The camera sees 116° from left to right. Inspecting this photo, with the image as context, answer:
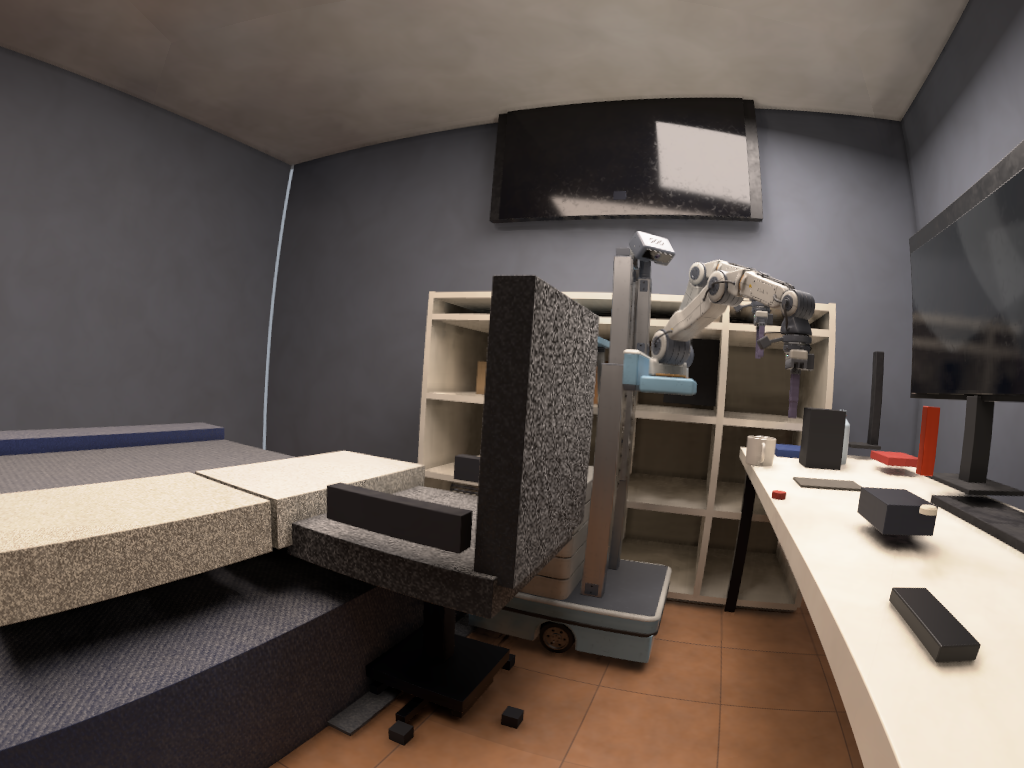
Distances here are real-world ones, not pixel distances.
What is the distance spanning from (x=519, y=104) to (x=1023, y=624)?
3557mm

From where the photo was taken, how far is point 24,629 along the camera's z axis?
2.068 feet

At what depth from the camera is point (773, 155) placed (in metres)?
2.647

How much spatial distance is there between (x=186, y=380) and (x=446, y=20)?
3.146 meters

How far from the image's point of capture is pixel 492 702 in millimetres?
1303

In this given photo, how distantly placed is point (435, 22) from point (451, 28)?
9.8cm

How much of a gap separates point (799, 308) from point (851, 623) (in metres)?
0.751

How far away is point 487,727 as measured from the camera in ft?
3.861

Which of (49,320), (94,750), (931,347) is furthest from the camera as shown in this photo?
(49,320)

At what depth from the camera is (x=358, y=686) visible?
3.994 feet

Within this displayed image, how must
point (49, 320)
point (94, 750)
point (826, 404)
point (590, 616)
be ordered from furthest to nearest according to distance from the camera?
1. point (49, 320)
2. point (826, 404)
3. point (590, 616)
4. point (94, 750)

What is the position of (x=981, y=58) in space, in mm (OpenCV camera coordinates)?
(2077, -1440, 1185)

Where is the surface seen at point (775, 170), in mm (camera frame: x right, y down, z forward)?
(1637, -1326, 2647)

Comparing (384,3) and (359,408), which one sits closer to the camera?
(384,3)

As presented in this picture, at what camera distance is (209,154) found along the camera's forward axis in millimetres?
3284

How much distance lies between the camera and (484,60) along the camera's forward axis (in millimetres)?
2555

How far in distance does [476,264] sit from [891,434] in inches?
114.42

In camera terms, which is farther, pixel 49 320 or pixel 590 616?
pixel 49 320

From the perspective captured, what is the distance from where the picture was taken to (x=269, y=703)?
902mm

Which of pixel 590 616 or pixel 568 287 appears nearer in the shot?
pixel 590 616

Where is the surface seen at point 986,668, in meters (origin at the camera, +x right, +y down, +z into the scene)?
(0.435, 0.261, 0.260)

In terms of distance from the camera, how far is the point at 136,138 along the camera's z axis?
2634 mm

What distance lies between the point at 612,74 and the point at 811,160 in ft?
4.429
